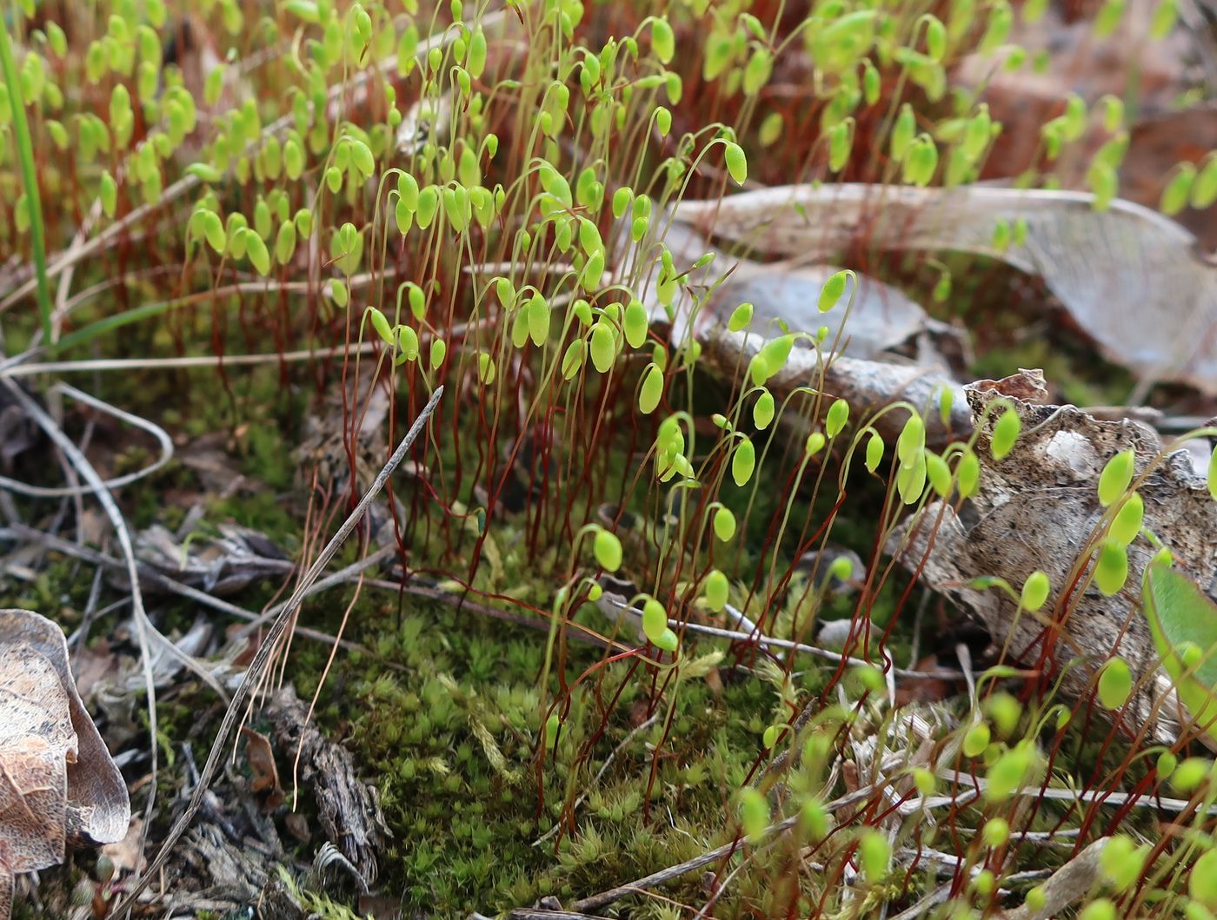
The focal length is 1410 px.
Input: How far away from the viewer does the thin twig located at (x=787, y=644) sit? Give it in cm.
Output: Close to 9.6 cm.
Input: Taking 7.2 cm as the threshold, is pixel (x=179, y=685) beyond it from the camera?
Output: yes
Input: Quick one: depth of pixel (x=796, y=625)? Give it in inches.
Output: I'd estimate 4.0 in.
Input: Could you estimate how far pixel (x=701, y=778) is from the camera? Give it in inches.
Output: It's roughly 3.7 in from the lens.
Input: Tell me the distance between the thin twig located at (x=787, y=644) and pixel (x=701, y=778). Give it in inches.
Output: Estimated: 0.4 in.
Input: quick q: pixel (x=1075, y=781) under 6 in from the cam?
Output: yes
